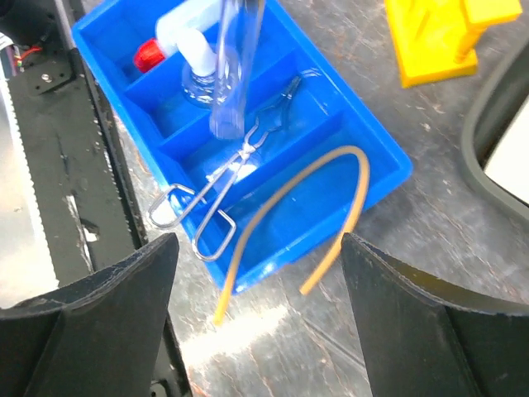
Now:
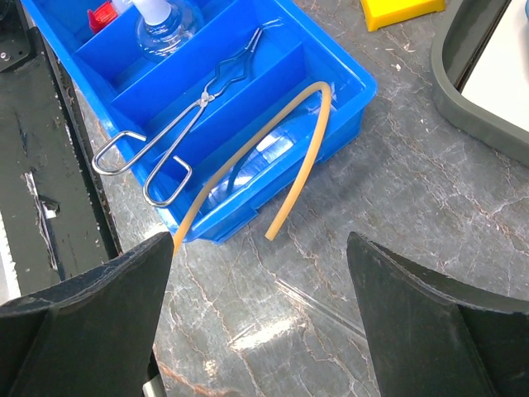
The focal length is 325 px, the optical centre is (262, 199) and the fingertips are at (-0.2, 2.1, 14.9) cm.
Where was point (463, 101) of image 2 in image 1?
[482, 176]
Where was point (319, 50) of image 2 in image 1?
[359, 121]
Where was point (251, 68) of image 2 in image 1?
[288, 116]
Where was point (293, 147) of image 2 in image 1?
[332, 217]
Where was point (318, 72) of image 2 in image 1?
[354, 134]
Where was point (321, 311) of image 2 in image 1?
[340, 350]
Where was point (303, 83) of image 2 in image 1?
[337, 135]
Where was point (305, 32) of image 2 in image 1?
[346, 103]
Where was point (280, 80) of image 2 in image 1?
[318, 137]
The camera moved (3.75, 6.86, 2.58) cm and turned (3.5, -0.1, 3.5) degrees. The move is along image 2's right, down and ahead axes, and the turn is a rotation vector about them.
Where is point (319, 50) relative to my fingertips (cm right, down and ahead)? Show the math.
Same point in image 1: (359, 121)
Lens distortion: small
With the camera's turn undone = (359, 121) rotated by (-3.5, 0.1, -3.5) degrees = (354, 136)
Shift in y = 136 - 50 = 86 px
Pixels from centre = 136 - 199 = -63 px
Depth = (focal length · move down - pixels from centre · move ahead) / shift = (325 · 6.86 - (-63) · 2.58) / 86 = (2229.5 - (-162.54)) / 86 = 2392.04 / 86 = 27.8 cm
Right of the camera ≈ 4.9 cm
Down from the camera ≈ -12.9 cm
Offset = (right, down, depth) - fingertips = (4.9, -12.9, 27.8) - (-0.2, 2.1, 14.9) = (5.1, -15.0, 12.9) cm
Is that point where the fingertips would close? no
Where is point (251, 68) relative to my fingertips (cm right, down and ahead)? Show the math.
Same point in image 1: (288, 116)
Lens distortion: small
With the camera's turn undone = (288, 116) rotated by (-3.5, 0.1, -3.5) degrees = (284, 135)
Shift in y = 135 - 68 = 67 px
Pixels from centre = 135 - 199 = -64 px
Depth = (focal length · move down - pixels from centre · move ahead) / shift = (325 · 6.86 - (-64) · 2.58) / 67 = (2229.5 - (-165.12)) / 67 = 2394.62 / 67 = 35.7 cm
Right of the camera = (x - centre x) · depth / focal length = (251 - 262) · 35.7 / 325 = -1.2 cm
Down from the camera = (y - centre y) · depth / focal length = (68 - 199) · 35.7 / 325 = -14.4 cm
Offset = (right, down, depth) - fingertips = (-1.2, -14.4, 35.7) - (-0.2, 2.1, 14.9) = (-1.0, -16.5, 20.8) cm
Is that point where the fingertips would close? no
